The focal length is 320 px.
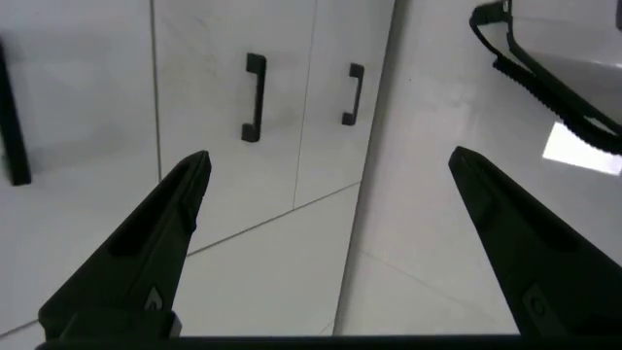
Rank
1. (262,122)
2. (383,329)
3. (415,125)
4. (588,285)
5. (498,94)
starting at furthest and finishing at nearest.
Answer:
(383,329)
(415,125)
(498,94)
(262,122)
(588,285)

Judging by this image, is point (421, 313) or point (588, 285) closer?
point (588, 285)

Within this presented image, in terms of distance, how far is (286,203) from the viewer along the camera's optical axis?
485 mm

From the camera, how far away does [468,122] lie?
61.8cm

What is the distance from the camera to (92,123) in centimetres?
27.2

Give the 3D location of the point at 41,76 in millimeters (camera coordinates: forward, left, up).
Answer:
(239, 205, 79)

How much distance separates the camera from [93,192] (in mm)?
289

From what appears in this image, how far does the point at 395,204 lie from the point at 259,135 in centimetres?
46.1

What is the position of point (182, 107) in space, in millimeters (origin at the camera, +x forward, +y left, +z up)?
(324, 132, 74)

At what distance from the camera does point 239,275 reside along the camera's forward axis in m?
0.458

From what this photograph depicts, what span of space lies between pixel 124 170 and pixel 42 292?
0.420 feet

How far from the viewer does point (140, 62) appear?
28.4 centimetres

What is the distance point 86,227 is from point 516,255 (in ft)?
1.107

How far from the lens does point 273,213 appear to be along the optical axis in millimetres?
470

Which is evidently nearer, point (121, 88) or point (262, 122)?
point (121, 88)

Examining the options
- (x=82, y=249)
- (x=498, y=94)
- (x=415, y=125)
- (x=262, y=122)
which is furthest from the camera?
(x=415, y=125)

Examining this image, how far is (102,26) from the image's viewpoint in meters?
0.257

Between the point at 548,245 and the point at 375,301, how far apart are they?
2.745ft

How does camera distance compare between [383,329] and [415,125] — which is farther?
[383,329]

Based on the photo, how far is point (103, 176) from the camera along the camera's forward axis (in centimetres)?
29.1

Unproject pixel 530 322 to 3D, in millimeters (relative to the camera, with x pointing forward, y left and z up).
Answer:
(84, -58, -38)

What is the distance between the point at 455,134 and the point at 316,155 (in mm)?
317

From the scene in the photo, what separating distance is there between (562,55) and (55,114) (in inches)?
19.83
